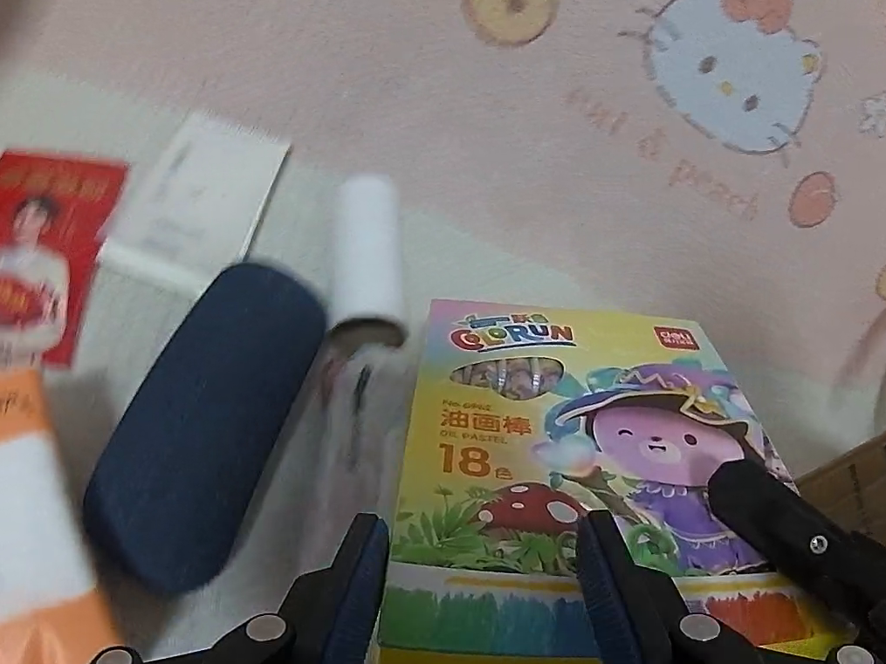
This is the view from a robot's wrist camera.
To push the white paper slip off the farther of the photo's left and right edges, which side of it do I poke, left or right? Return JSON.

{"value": "left"}

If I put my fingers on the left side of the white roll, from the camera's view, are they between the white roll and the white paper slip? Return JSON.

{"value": "yes"}

